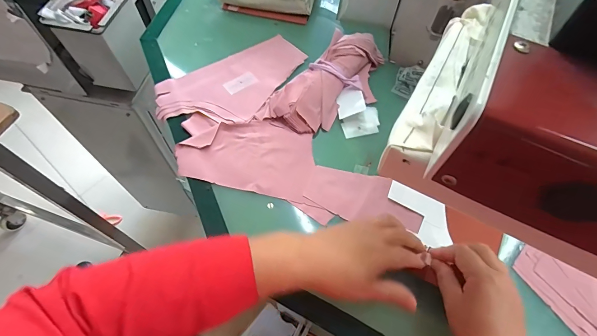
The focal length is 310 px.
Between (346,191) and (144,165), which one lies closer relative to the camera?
(346,191)

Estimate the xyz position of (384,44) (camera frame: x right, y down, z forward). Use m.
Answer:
(0.163, -0.231, 0.581)

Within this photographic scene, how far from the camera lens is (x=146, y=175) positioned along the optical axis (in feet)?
6.349

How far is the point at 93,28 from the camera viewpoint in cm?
55.7

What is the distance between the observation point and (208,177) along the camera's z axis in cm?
39.9

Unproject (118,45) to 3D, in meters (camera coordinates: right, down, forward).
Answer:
(-0.345, -0.236, 0.614)

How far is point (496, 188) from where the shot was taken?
0.151 m

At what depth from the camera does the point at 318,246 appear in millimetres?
292

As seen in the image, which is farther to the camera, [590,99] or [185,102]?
[185,102]

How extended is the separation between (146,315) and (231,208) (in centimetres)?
15.2

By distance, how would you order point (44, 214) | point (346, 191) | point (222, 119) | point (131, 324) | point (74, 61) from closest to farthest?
point (131, 324), point (346, 191), point (222, 119), point (74, 61), point (44, 214)

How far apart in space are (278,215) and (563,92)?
0.976 ft

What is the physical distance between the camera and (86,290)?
0.806ft

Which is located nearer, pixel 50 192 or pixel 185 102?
pixel 185 102

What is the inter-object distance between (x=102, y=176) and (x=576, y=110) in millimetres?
1851

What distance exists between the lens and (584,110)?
0.438 feet

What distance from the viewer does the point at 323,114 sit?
44.2 centimetres

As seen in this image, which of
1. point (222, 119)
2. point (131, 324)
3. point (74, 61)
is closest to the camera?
point (131, 324)

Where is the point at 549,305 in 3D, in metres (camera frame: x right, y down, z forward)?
(0.277, 0.151, 0.337)

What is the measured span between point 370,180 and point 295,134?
121 millimetres

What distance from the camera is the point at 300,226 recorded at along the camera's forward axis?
1.224 feet

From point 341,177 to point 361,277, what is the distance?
0.147m

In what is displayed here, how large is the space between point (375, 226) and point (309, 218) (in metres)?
0.085
